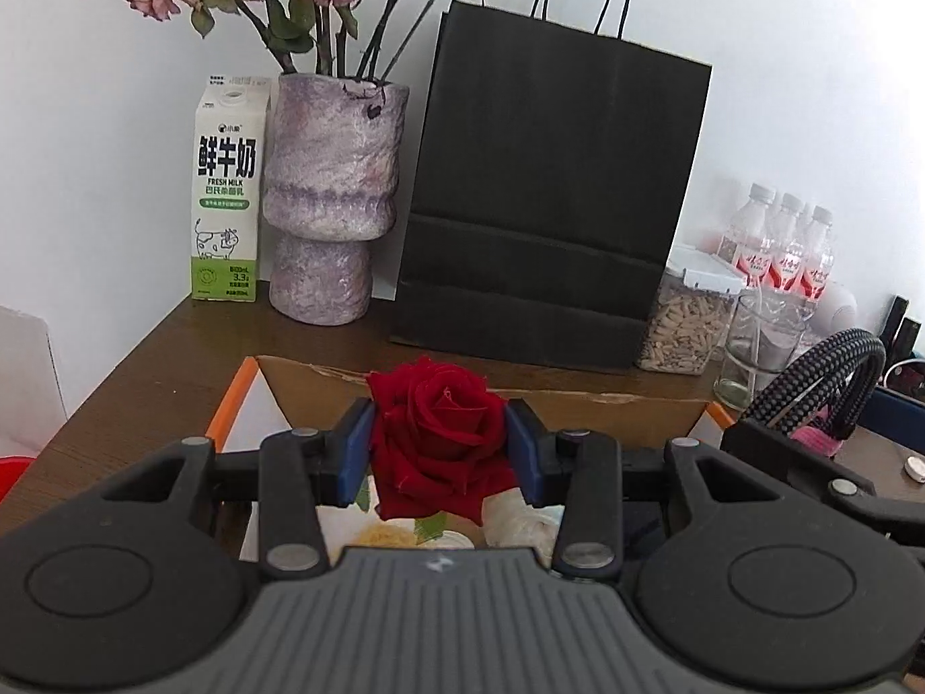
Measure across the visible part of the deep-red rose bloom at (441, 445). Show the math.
Real size: about 4.7 cm
Endpoints: (438, 361), (444, 512)
Size in pixels = sqrt((444 - 438)^2 + (512 - 361)^2) = 151 px
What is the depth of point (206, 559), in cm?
5.4
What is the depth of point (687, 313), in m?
0.496
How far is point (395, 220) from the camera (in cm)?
52.5
